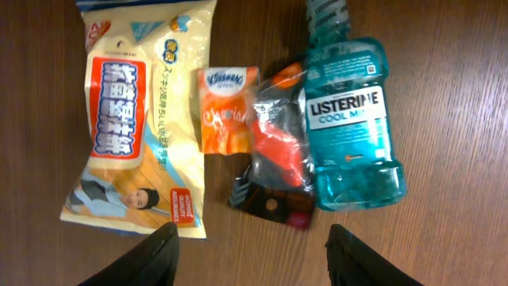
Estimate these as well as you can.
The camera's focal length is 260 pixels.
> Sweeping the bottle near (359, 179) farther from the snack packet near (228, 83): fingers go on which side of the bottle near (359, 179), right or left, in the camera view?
left
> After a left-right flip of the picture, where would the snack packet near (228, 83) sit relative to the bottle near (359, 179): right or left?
right
